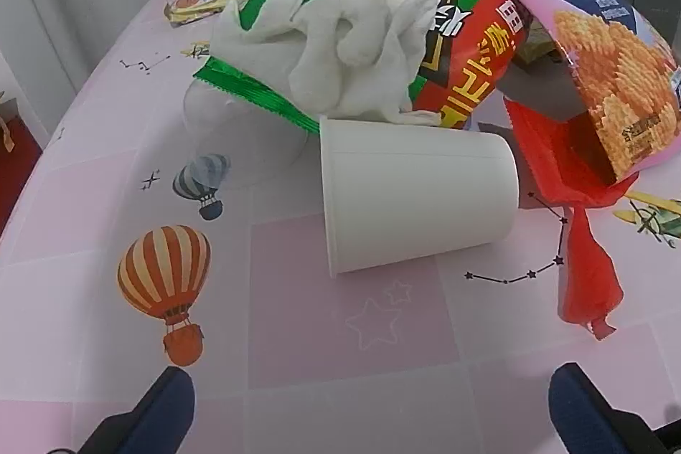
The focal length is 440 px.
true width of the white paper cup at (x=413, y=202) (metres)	0.063
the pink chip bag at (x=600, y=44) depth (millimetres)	228
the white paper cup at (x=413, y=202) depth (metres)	0.192
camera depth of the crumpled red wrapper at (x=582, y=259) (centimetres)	21.7
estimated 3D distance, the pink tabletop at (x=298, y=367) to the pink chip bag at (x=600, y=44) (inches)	10.1
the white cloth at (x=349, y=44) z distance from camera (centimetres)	19.9
